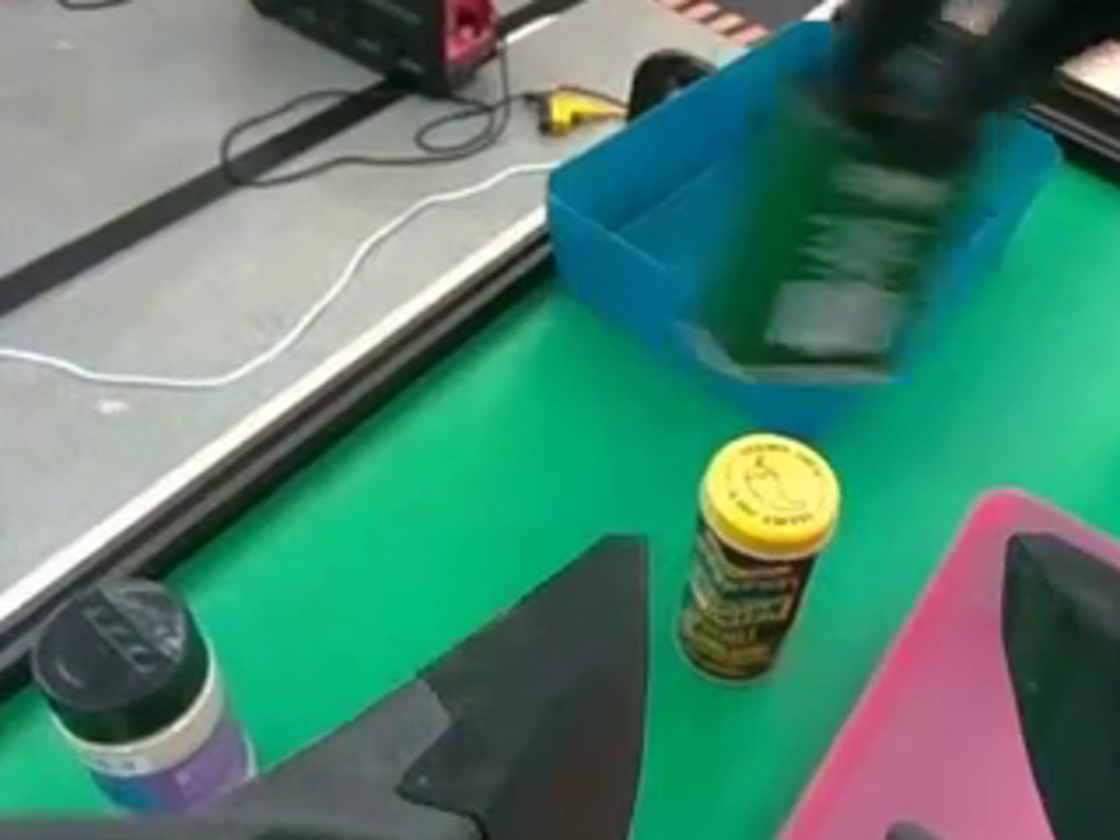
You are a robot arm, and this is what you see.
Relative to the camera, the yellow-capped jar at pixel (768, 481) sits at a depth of 16 inches.
